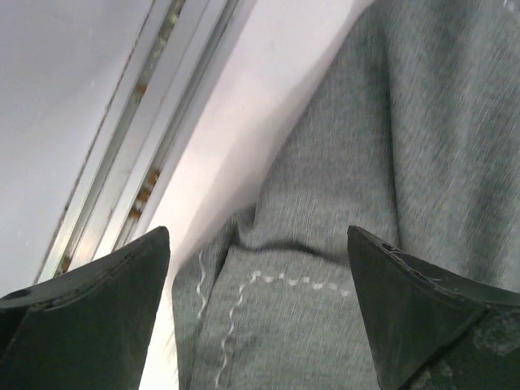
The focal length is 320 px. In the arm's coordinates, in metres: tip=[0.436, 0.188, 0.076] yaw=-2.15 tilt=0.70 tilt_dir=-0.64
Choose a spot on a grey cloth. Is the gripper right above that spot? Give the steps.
Grey cloth: pixel (401, 149)
Going straight down, the gripper lands at: (255, 215)
Gap right in the image ≈ 0.086 m
Gap up in the image ≈ 0.037 m
Image right, in the arm's axes = (cos(yaw), sin(yaw)) = (cos(-2.15), sin(-2.15)) = (-0.547, -0.837)
Image up, in the arm's axes = (-sin(yaw), cos(yaw)) = (0.837, -0.547)
Move = gap right * image right + gap up * image up = 0.086 * (-0.547, -0.837) + 0.037 * (0.837, -0.547) = (-0.016, -0.092) m
Target = tip + move = (0.436, 0.188) + (-0.016, -0.092) = (0.420, 0.096) m
Length of the move = sqrt((-0.016)^2 + (-0.092)^2) = 0.093 m
Lined up (within 0.02 m)? 0.093 >= 0.02, so no
